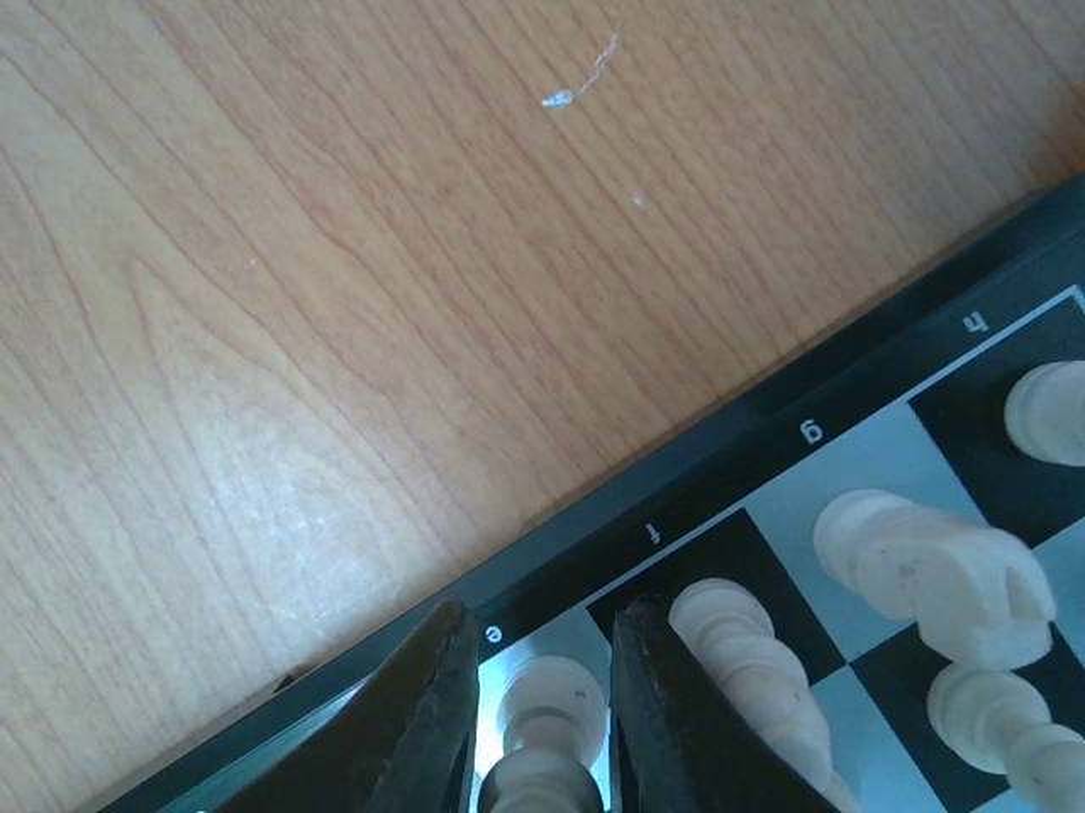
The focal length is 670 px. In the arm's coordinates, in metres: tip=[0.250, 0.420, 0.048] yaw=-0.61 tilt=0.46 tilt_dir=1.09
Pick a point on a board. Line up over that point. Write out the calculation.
Board: at (890, 407)
Spot straight below the gripper: (558, 604)
Error right in the image ≈ 0.055 m
Error up in the image ≈ 0.035 m
Image right, in the arm's axes = (cos(yaw), sin(yaw)) = (cos(-0.61), sin(-0.61)) = (0.820, -0.573)
Image up, in the arm's axes = (-sin(yaw), cos(yaw)) = (0.573, 0.820)
Move = error right × image right + error up × image up = 0.055 × (0.820, -0.573) + 0.035 × (0.573, 0.820) = (0.065, -0.003) m
New position = tip + move = (0.250, 0.420) + (0.065, -0.003) = (0.315, 0.417) m
Distance to move = √(0.065² + (-0.003)²) = 0.065 m
Lined up already (within 0.02 m)? 0.065 ≥ 0.02, so no
